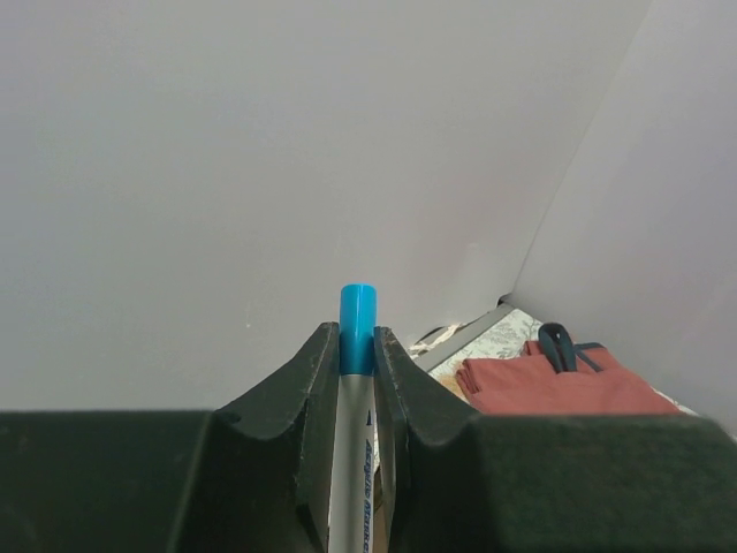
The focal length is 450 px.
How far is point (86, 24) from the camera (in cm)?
17.1
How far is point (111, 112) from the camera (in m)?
0.192
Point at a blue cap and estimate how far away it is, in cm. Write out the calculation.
Pixel: (357, 296)
Edges: (358, 283), (358, 373)
Size in pixels = 373 - 283 = 90 px
Physical size ~ 2.9 cm
Depth = focal length * physical size / size in pixels = 450 * 2.9 / 90 = 14.5 cm
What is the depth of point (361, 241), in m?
0.391
